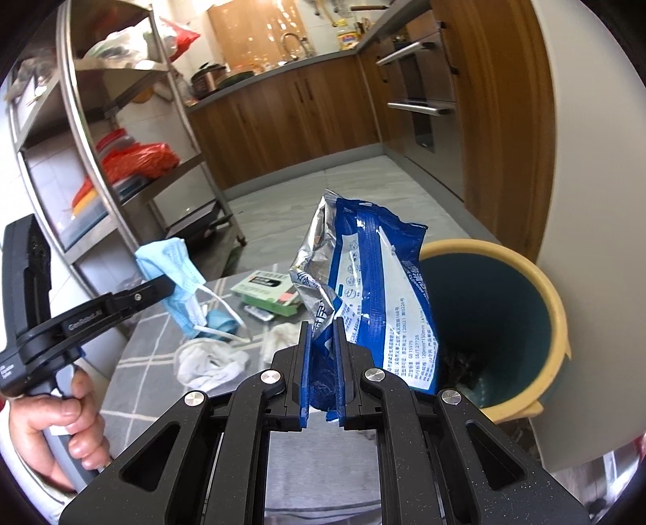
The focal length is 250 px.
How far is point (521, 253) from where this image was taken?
430mm

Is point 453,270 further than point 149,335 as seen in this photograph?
No

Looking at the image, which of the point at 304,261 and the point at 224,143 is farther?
the point at 224,143

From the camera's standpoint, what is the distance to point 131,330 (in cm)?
65.7

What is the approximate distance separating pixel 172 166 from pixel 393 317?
0.747 m

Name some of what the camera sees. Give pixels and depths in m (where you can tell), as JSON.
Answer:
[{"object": "bin", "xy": [557, 307]}, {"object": "steel shelf rack", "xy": [121, 169], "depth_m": 0.442}, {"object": "white wall", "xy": [585, 161]}]

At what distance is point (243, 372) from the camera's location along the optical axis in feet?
0.988

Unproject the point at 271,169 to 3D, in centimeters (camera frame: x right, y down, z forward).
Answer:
(-36.6, -68.0, 161.2)

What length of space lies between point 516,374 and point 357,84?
165.9 cm

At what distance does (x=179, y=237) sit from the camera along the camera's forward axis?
2.910 feet

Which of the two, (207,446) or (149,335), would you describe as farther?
(149,335)

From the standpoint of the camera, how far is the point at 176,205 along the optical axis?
111.9 cm

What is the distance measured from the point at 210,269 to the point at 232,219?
31.9cm

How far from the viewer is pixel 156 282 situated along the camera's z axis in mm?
167

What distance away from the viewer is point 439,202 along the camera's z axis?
906 millimetres

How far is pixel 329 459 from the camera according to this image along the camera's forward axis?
0.614 ft

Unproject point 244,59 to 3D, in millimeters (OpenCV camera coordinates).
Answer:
(-676, -1761, 1479)

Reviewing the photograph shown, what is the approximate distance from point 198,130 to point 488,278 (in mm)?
1825
